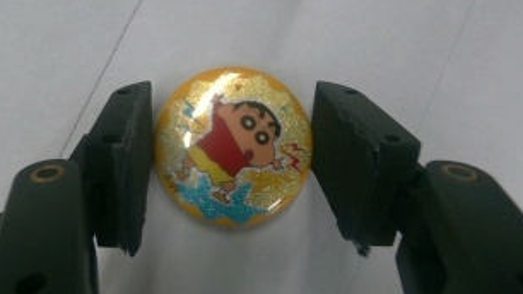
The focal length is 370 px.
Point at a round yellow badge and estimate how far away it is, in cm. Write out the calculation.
Position in the image: (235, 130)
Edge pixels: (233, 67), (233, 226)
Span in the image = 226 - 67 = 159 px
Real span ~ 4.0 cm
Depth = focal length * real span / span in the image = 370 * 4.0 / 159 = 9.3 cm
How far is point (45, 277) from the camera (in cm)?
5.2
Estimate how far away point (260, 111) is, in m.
0.09
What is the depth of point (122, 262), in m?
0.11
